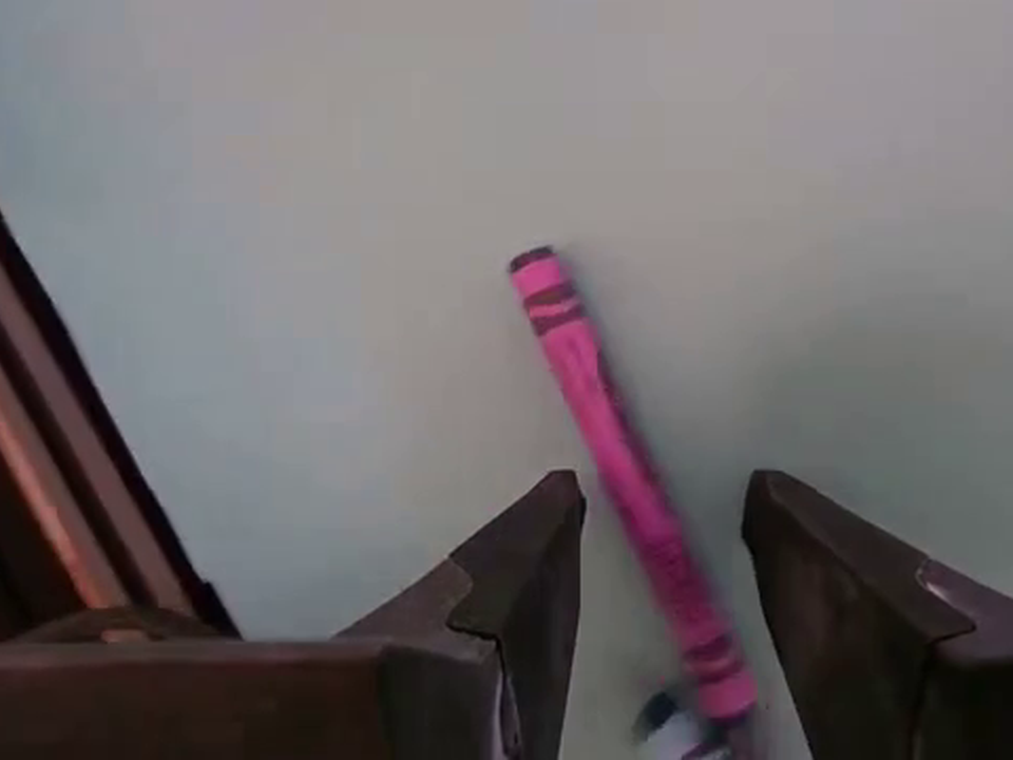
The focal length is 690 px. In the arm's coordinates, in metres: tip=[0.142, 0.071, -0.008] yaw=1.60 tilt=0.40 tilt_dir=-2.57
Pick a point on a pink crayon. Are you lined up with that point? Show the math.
Pink crayon: pixel (619, 486)
Going straight down, the gripper lands at: (666, 505)
Error right in the image ≈ -0.007 m
Error up in the image ≈ 0.003 m
Image right, in the arm's axes = (cos(yaw), sin(yaw)) = (cos(1.60), sin(1.60)) = (-0.029, 1.000)
Image up, in the arm's axes = (-sin(yaw), cos(yaw)) = (-1.000, -0.029)
Move = error right * image right + error up * image up = -0.007 * (-0.029, 1.000) + 0.003 * (-1.000, -0.029) = (-0.003, -0.007) m
New position = tip + move = (0.142, 0.071) + (-0.003, -0.007) = (0.139, 0.064) m
Distance to move = sqrt((-0.003)^2 + (-0.007)^2) = 0.008 m
Lined up (within 0.02 m)? 0.008 < 0.02, so yes
